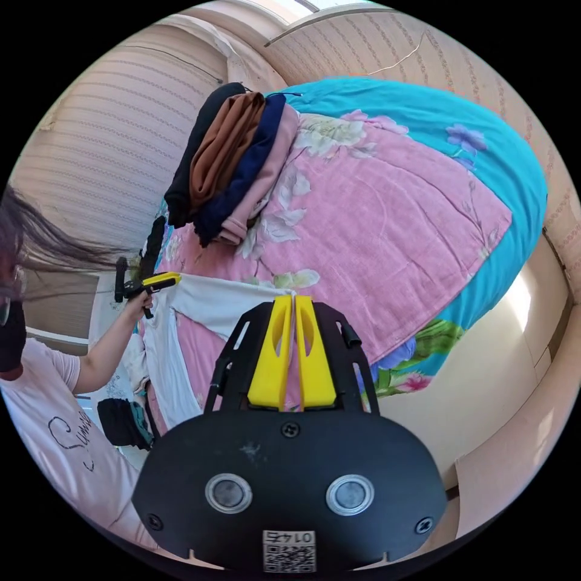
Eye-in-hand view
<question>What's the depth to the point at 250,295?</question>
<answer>30.3 centimeters.</answer>
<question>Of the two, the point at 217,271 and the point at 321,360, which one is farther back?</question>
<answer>The point at 217,271.</answer>
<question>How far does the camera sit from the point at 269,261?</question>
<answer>29.2 centimeters.</answer>
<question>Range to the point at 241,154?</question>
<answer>24.8 centimeters.</answer>
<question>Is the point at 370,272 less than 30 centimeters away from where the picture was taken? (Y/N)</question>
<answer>Y.</answer>
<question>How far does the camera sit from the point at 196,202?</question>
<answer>22.9 centimeters.</answer>
